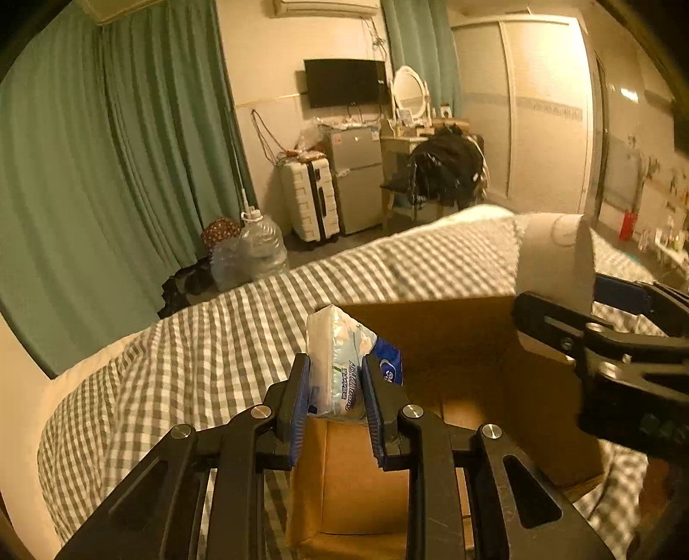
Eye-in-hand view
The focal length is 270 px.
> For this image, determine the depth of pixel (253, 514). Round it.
about 4 cm
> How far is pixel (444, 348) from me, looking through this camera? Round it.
about 25 cm
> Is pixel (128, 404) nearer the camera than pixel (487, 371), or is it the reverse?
pixel (128, 404)
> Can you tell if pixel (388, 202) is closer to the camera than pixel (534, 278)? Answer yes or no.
no
